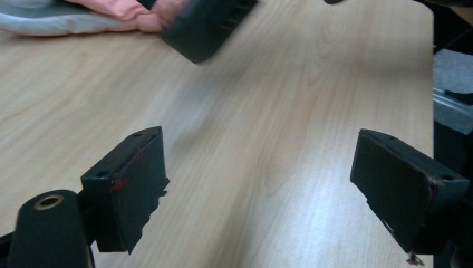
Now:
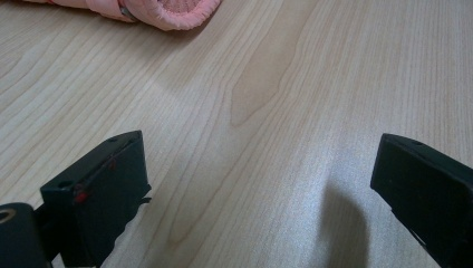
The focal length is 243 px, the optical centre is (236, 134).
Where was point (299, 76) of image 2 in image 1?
[309, 156]
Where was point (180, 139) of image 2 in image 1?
[236, 204]
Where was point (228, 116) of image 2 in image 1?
[265, 188]
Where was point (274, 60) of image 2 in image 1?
[292, 143]
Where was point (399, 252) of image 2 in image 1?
out of view
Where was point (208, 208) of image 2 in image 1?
[258, 252]
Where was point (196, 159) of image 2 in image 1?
[248, 219]
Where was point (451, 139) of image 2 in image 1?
hidden
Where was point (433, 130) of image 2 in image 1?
hidden
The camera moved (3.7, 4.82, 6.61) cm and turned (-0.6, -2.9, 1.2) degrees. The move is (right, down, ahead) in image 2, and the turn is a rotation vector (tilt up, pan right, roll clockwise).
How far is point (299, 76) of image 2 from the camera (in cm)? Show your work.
In image 1: (309, 156)
Lens distortion: small
With the camera's turn undone = (309, 156) rotated by (0.6, 2.9, -1.2) degrees = (323, 152)
Parallax in y = 152 − 76 = 76 px
Pixels from centre = 152 − 134 = 18 px
Depth = (focal length × move down − pixels from centre × move ahead) ÷ parallax = (243 × 4.82 − 18 × 6.61) ÷ 76 = (1171.26 − 118.98) ÷ 76 = 1052.28 ÷ 76 = 13.8 cm
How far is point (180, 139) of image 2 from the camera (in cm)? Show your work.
In image 1: (236, 204)
Lens distortion: small
With the camera's turn undone = (236, 204) rotated by (0.6, 2.9, -1.2) degrees = (250, 201)
Parallax in x = 250 − 180 = 70 px
Pixels from centre = 250 − 236 = 14 px
Depth = (focal length × move right − pixels from centre × move ahead) ÷ parallax = (243 × 3.7 − 14 × 6.61) ÷ 70 = (899.1 − 92.54) ÷ 70 = 806.56 ÷ 70 = 11.5 cm
